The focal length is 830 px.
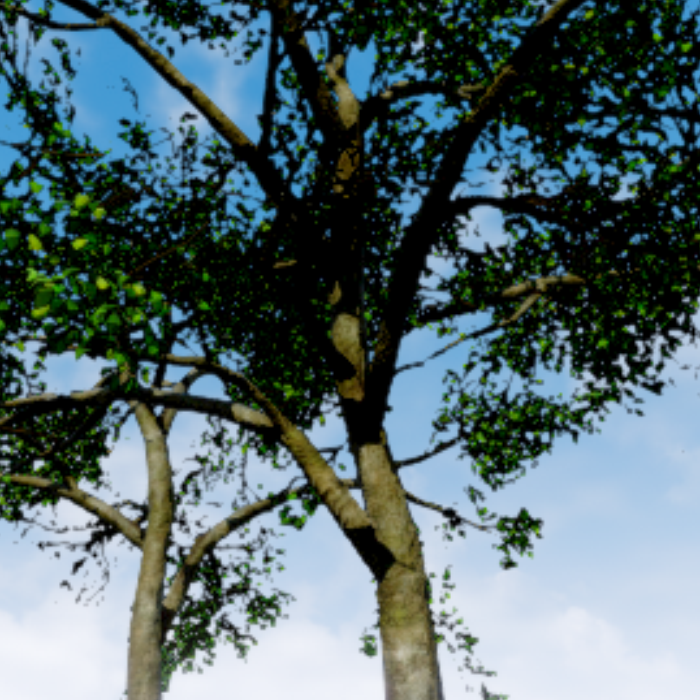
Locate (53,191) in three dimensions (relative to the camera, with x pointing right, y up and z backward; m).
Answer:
(-2.85, 1.51, -7.61)

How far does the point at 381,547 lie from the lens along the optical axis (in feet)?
34.2

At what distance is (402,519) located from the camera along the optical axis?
1058 cm

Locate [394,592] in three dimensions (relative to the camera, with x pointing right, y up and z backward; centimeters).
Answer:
(45, -283, -997)

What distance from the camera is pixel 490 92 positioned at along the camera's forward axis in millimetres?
10451

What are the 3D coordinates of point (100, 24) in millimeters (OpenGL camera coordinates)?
(-4196, 5400, -13278)

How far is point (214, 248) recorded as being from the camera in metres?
25.4

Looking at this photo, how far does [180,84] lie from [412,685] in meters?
9.90

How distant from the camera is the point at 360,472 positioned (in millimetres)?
11238

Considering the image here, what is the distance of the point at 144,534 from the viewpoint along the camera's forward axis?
24828mm

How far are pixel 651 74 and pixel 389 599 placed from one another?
9154mm

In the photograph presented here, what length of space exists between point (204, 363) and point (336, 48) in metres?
7.68

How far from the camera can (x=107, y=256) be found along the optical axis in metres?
7.23

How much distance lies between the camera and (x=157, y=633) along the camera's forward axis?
75.5ft

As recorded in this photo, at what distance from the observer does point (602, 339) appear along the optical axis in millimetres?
13522

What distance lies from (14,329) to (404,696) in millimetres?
5702
